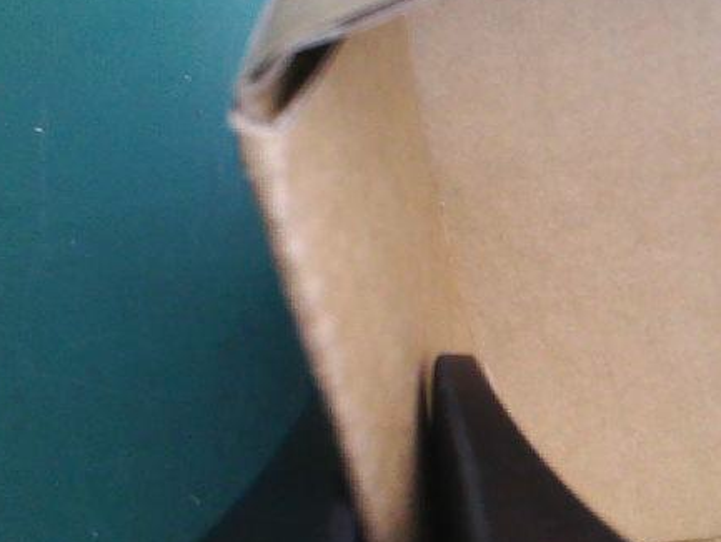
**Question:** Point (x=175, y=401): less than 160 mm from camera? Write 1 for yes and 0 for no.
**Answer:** 0

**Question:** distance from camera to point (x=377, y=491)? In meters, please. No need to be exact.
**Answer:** 0.09 m

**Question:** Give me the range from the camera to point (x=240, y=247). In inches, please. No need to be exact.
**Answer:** 9 in

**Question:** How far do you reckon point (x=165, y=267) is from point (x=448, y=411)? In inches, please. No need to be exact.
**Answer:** 6 in

